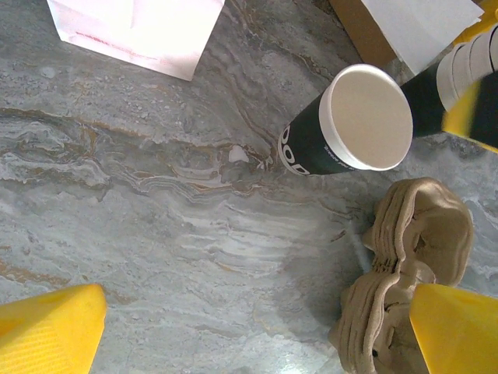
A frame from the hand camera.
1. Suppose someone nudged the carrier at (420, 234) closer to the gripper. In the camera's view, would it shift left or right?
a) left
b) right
a
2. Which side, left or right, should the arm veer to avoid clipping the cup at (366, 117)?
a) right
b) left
b
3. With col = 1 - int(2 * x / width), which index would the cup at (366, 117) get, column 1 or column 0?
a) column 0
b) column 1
a
